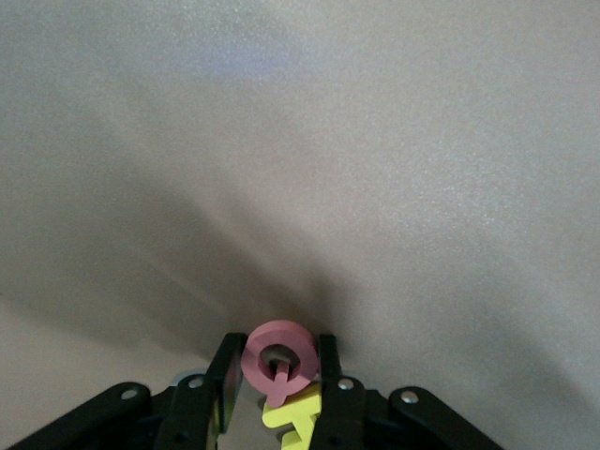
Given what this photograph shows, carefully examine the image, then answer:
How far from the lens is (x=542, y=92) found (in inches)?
5.03

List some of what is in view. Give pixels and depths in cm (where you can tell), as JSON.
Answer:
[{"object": "pink ring-shaped letter", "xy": [277, 358]}, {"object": "yellow letter", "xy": [294, 417], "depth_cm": 15.4}]

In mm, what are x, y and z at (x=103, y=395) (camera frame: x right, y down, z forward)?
(-60, 50, 109)

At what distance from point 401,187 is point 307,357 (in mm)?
77

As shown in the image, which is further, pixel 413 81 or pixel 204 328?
pixel 204 328

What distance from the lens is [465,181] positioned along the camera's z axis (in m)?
0.137

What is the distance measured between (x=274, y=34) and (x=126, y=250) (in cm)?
10.0

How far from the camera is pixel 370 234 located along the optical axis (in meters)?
0.143

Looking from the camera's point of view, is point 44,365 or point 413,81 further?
point 44,365

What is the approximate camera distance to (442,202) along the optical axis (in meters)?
0.139

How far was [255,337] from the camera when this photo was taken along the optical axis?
14.5cm

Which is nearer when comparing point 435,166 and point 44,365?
point 435,166

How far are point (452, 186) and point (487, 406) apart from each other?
0.104m

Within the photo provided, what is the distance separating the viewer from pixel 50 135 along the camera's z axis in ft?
0.439

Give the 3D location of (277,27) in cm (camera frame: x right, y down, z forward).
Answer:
(-0.9, -6.9, 12.3)

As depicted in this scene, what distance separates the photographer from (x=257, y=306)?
151 mm

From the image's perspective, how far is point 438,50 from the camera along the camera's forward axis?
0.125 m

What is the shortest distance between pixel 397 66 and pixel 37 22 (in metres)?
0.125
